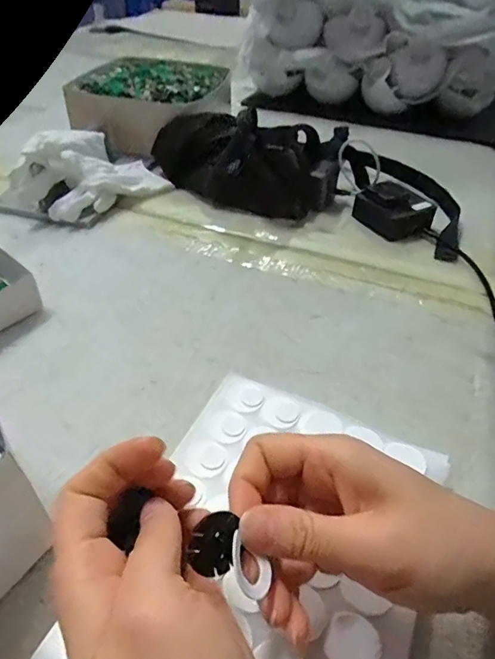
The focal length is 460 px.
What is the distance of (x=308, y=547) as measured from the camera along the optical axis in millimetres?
191

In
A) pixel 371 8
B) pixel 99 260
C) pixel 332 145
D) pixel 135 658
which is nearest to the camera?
pixel 135 658

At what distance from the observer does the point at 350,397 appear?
0.386 meters

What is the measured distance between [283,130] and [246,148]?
54mm

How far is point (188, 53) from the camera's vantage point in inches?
48.09

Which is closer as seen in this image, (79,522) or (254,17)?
(79,522)

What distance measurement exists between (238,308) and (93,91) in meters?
0.438

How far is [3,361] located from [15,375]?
2.2 centimetres

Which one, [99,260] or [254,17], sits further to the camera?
[254,17]

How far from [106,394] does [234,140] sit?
0.395 meters

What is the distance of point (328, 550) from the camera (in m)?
0.190

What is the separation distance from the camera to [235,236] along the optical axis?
55.5 centimetres

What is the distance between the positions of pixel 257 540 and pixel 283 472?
0.035 metres

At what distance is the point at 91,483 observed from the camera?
19.4 centimetres

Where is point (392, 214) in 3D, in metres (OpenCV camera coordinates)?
(0.176, -0.139, 0.565)

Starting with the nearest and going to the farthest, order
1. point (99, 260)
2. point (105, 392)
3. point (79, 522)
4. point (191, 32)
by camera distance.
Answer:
point (79, 522), point (105, 392), point (99, 260), point (191, 32)

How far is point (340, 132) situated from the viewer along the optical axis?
0.749 metres

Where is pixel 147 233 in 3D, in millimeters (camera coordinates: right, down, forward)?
(-121, -117, 563)

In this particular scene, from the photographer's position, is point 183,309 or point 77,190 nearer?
point 183,309

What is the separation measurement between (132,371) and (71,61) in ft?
3.368

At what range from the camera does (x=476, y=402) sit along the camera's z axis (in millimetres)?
389

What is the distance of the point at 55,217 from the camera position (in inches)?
21.62

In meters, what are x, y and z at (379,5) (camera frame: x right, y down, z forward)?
(0.208, -0.515, 0.736)
